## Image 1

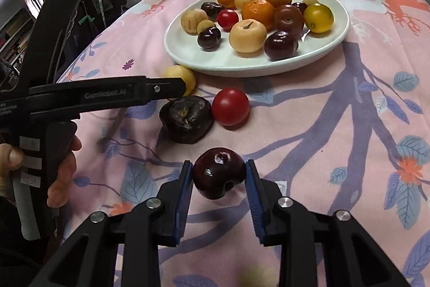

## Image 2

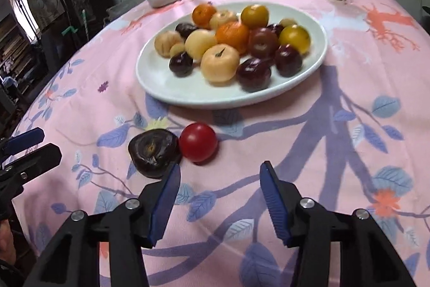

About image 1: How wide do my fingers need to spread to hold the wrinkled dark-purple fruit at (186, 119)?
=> Probably around 48 mm.
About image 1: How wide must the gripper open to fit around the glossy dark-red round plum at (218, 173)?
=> Something like 33 mm.
